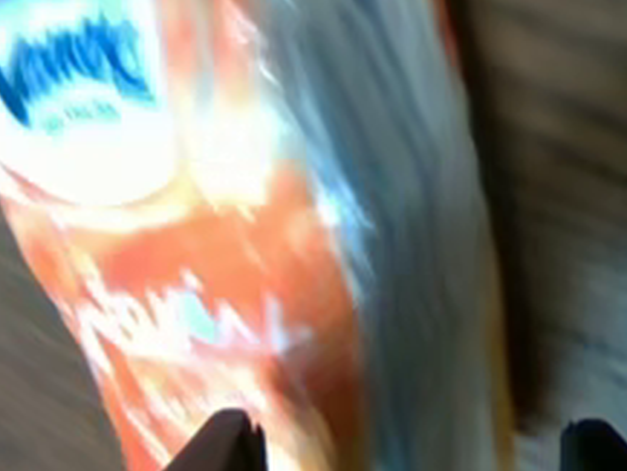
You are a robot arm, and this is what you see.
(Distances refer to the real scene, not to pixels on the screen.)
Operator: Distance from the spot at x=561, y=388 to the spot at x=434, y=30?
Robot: about 5 centimeters
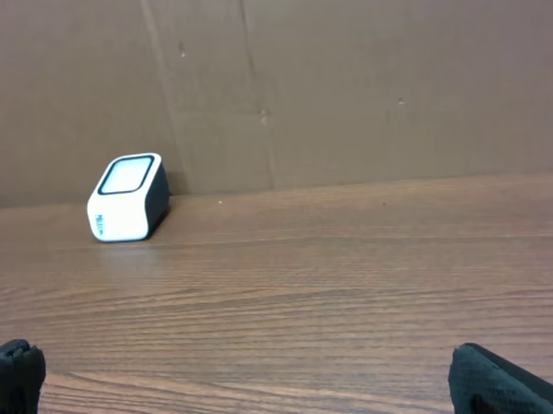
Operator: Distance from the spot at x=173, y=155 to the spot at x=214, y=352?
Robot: about 40 centimeters
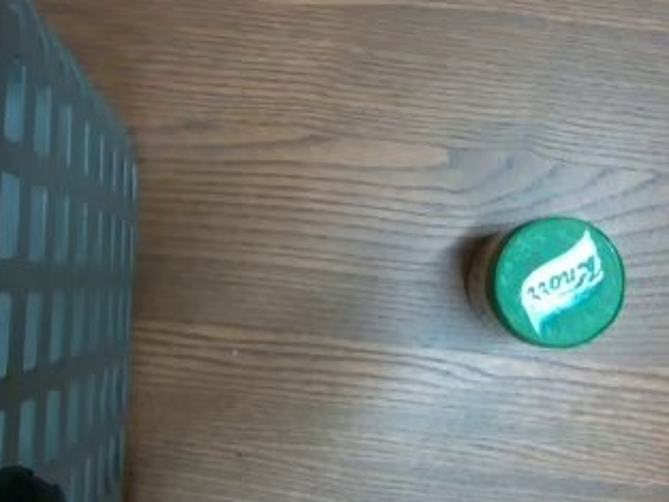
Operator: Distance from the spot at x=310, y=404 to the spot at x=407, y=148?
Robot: about 17 centimeters
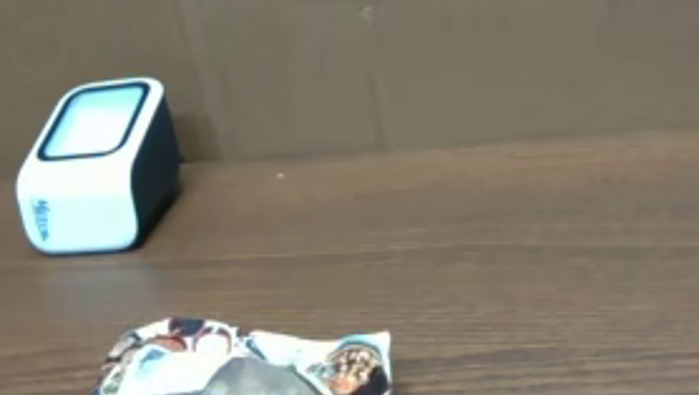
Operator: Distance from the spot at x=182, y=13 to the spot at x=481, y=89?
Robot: about 24 centimeters
